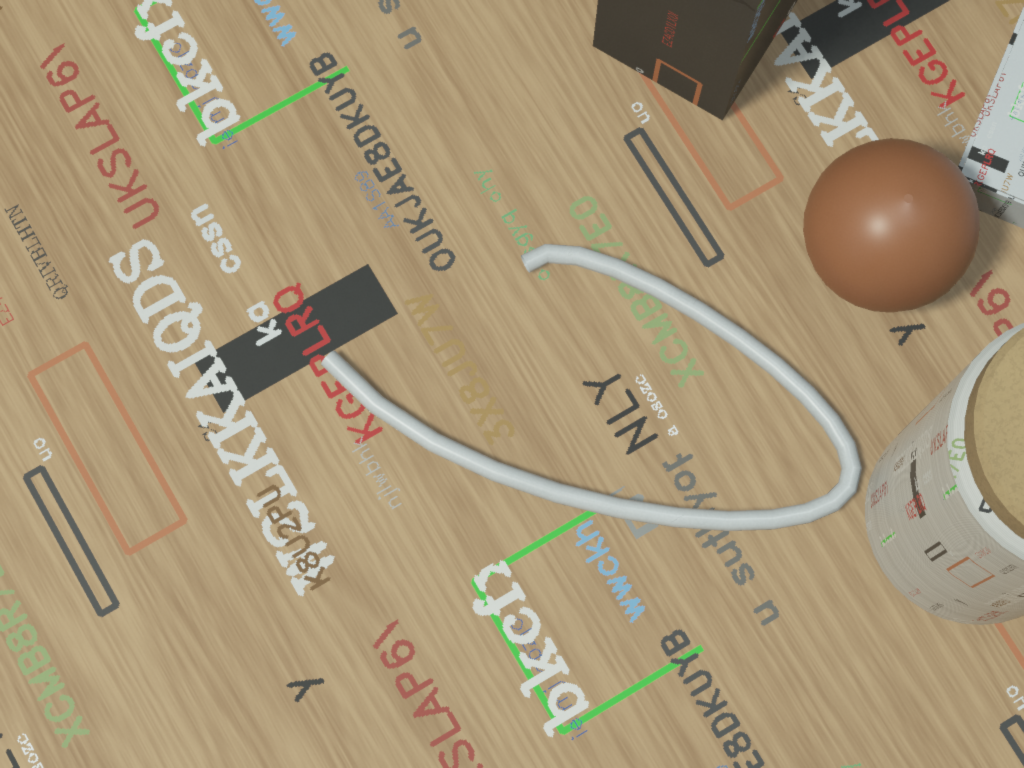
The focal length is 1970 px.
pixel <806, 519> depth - 0.644 m
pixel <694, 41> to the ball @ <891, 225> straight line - 0.088 m
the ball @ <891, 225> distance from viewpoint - 0.615 m
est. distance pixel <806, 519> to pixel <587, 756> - 0.105 m
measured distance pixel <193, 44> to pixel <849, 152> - 0.230 m
